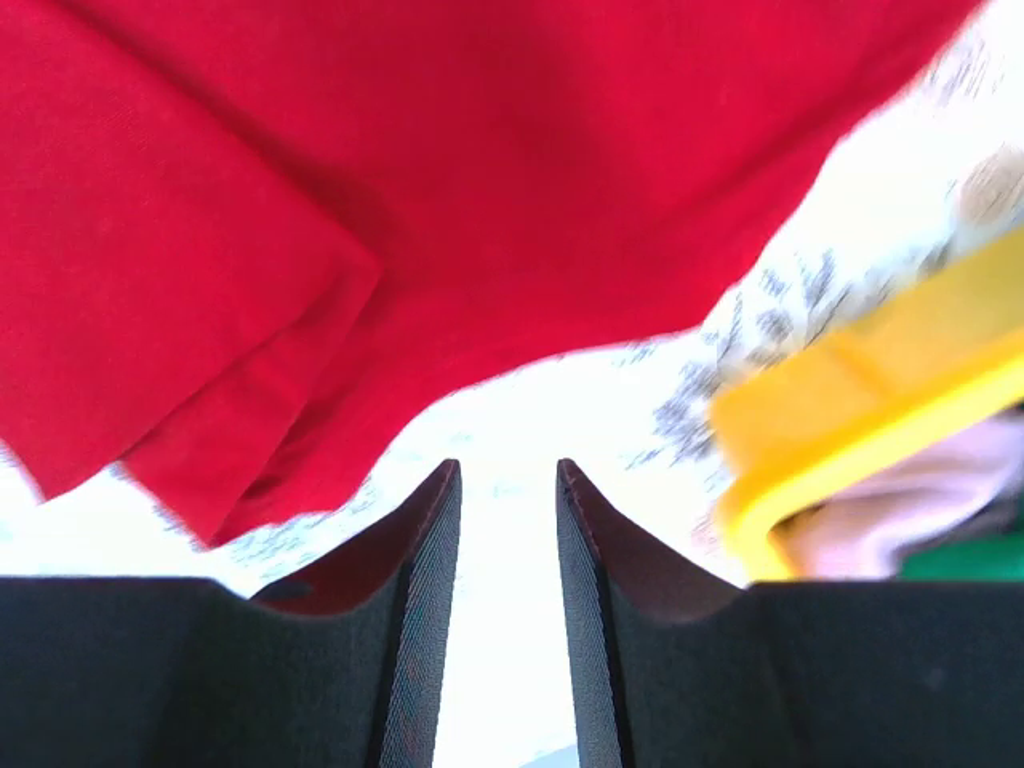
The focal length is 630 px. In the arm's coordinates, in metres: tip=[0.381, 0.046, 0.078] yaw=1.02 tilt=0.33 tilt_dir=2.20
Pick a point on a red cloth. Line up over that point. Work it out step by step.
Red cloth: pixel (293, 220)
Going straight down, the gripper lands at: (484, 350)
Offset right in the picture ≈ -0.051 m
Offset up in the picture ≈ 0.044 m
Picture right, in the arm's axes = (cos(yaw), sin(yaw)) = (cos(1.02), sin(1.02)) = (0.523, 0.852)
Picture up, in the arm's axes = (-sin(yaw), cos(yaw)) = (-0.852, 0.523)
Move = offset right · picture right + offset up · picture up = -0.051 · (0.523, 0.852) + 0.044 · (-0.852, 0.523) = (-0.064, -0.020) m
Target = tip + move = (0.381, 0.046) + (-0.064, -0.020) = (0.317, 0.026) m
Distance to move = √((-0.064)² + (-0.020)²) = 0.067 m
Lined up already (within 0.02 m)? 0.067 ≥ 0.02, so no
